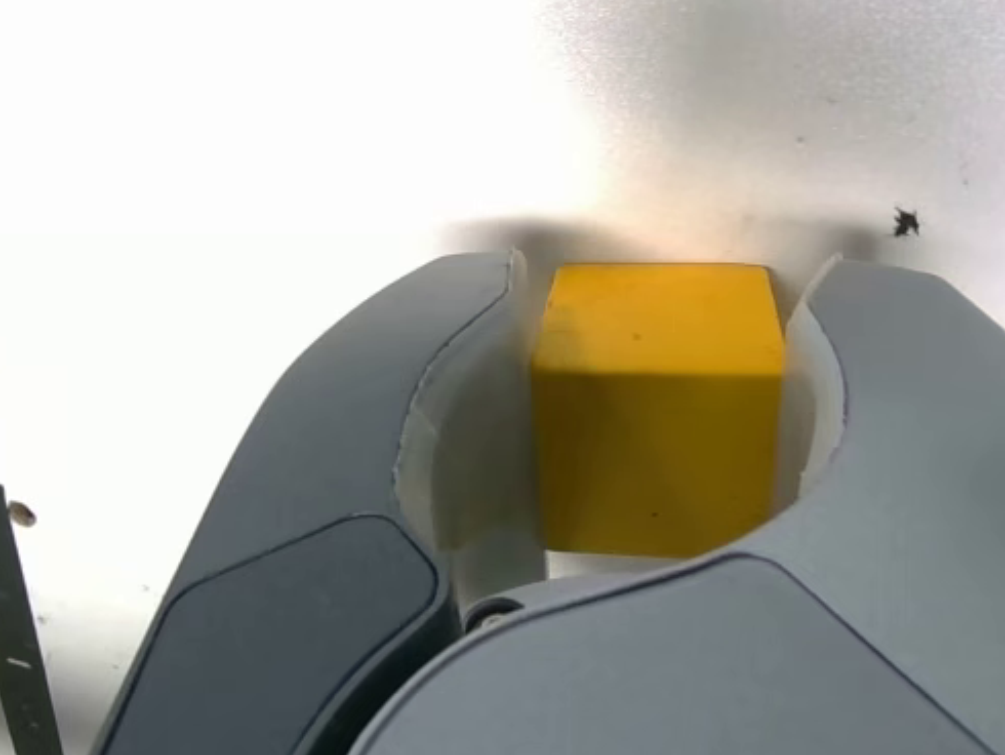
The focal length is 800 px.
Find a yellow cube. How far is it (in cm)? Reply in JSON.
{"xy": [657, 362], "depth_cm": 12.1}
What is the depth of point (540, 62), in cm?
14.1
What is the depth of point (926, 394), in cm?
8.0
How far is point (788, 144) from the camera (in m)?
0.14
